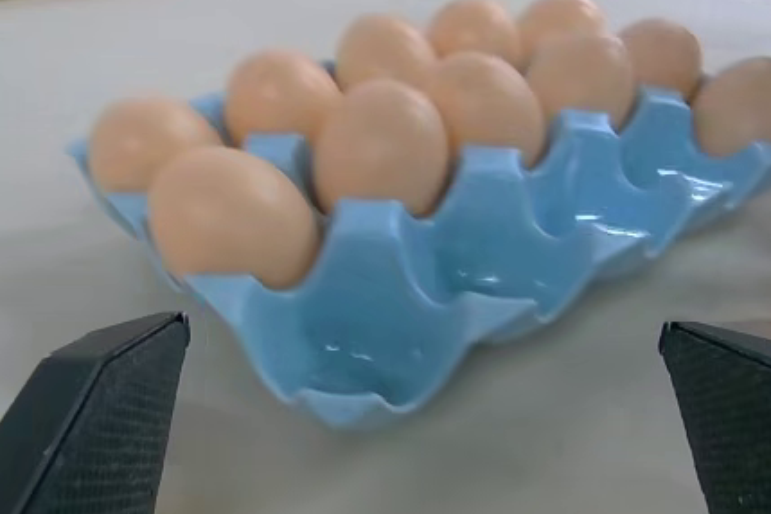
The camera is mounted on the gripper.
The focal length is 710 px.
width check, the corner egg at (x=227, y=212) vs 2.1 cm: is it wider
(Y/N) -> Y
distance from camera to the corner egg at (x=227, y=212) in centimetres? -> 16.9 cm
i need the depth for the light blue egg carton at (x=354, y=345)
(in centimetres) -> 17.7 cm
